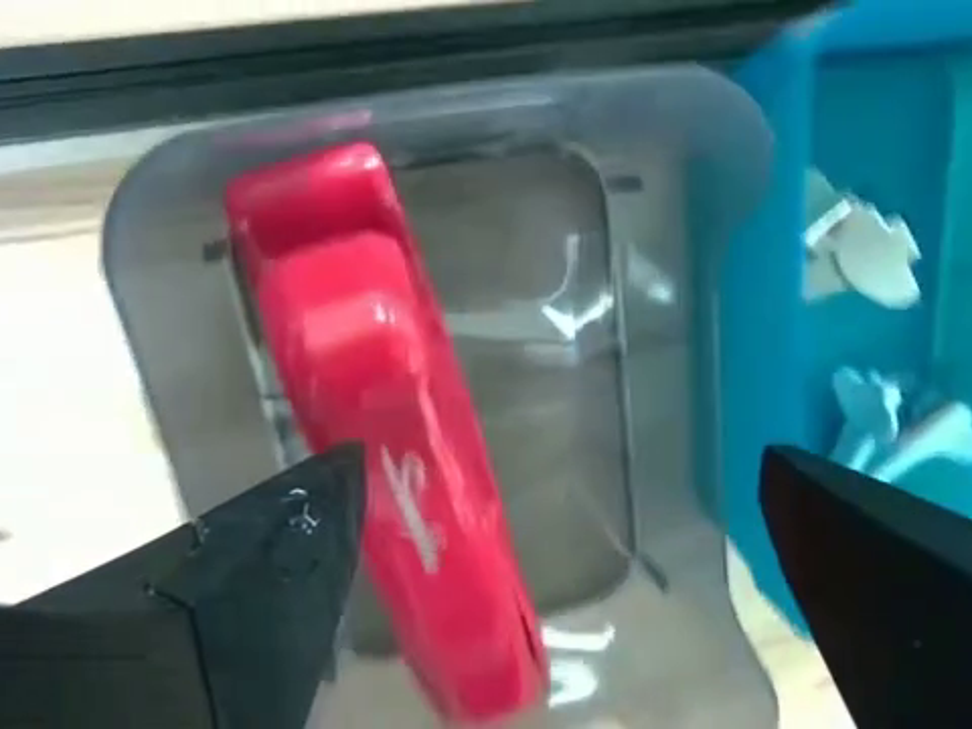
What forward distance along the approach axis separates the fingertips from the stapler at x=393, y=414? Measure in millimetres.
16 millimetres
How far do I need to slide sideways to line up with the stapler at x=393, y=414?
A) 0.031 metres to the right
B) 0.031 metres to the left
B) 0.031 metres to the left
